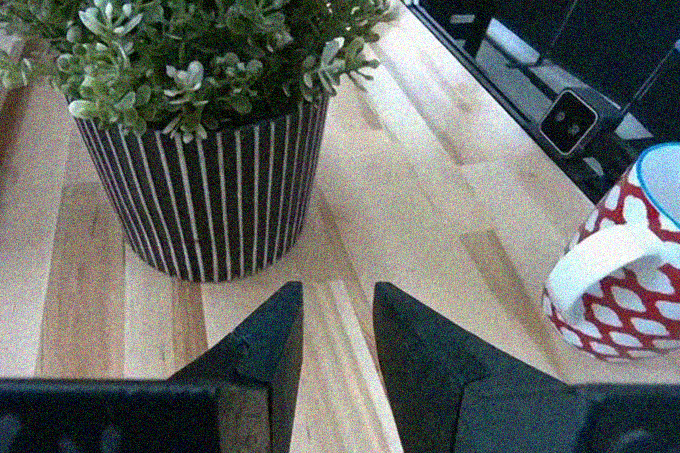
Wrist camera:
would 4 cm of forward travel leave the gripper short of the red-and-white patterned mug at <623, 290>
yes
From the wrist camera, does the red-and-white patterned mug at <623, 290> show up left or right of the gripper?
right
